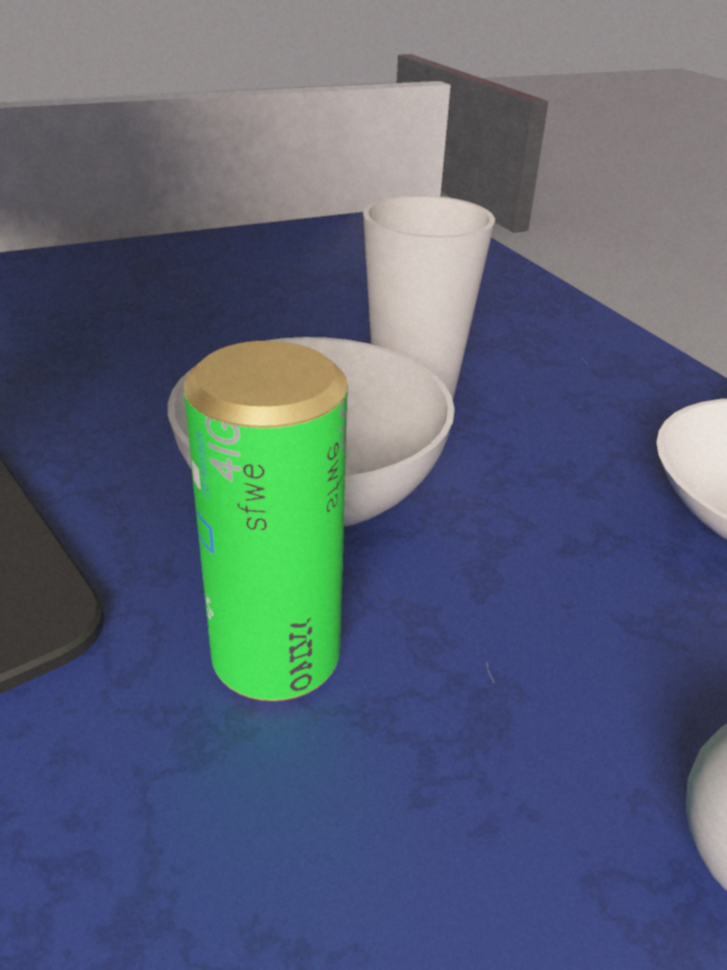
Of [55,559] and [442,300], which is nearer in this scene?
[55,559]

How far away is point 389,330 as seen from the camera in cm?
48.1

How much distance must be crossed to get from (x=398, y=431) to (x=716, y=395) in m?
0.235

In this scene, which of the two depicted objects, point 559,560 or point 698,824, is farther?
point 559,560

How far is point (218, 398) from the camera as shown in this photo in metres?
0.250

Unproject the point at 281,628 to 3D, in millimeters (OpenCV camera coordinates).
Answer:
(-30, 52, 297)

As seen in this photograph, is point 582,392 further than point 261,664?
Yes

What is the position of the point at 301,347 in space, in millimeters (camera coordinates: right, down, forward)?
(-21, -47, 280)

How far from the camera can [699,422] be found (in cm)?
46.0

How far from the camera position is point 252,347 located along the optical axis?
0.914ft

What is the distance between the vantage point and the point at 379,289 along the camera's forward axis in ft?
1.546

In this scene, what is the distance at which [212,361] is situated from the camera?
0.269 meters

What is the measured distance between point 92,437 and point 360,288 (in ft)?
0.920

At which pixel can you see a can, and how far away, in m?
(270, 512), 0.265 m

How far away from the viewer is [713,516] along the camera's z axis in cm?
38.3

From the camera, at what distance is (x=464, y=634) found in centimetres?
35.8

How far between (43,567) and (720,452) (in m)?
0.363

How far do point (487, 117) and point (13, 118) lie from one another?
2.369 m
